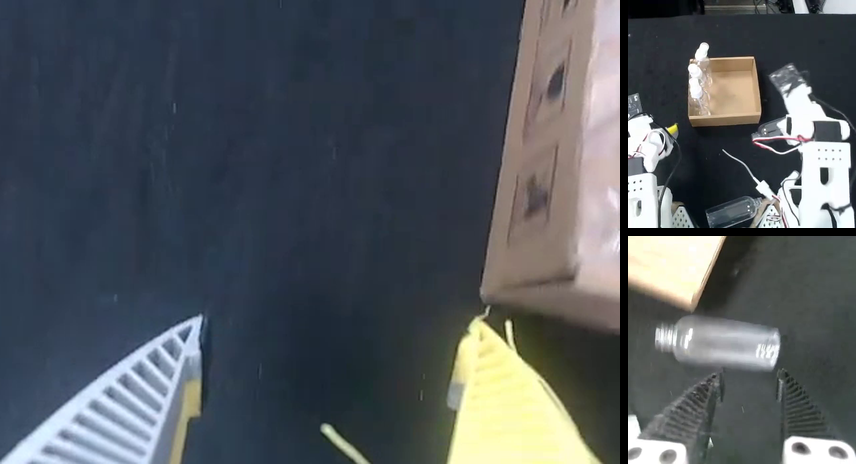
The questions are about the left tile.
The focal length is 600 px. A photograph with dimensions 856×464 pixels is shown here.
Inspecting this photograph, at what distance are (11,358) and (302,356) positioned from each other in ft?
0.28

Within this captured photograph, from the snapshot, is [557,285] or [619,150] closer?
[557,285]

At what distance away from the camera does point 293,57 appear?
0.20 metres

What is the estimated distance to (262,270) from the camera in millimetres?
183

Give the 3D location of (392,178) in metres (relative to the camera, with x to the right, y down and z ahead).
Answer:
(0.026, -0.017, 0.195)

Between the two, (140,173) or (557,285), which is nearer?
(557,285)

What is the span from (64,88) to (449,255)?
131mm

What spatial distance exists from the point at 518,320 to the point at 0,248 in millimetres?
158

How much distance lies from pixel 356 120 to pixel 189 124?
54 mm

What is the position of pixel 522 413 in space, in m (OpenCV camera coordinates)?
(0.035, 0.030, 0.102)

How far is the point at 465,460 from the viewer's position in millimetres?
93

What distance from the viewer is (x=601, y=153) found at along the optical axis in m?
0.21

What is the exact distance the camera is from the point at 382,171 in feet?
0.64

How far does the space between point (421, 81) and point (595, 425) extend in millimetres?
120

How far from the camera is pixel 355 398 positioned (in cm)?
17.9

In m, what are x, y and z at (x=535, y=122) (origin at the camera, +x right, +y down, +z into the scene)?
(0.064, -0.031, 0.179)

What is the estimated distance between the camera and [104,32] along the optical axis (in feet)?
0.63

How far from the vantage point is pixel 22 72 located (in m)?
0.18

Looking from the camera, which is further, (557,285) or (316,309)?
(316,309)

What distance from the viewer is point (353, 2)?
0.21 metres

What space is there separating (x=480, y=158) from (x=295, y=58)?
0.07 meters
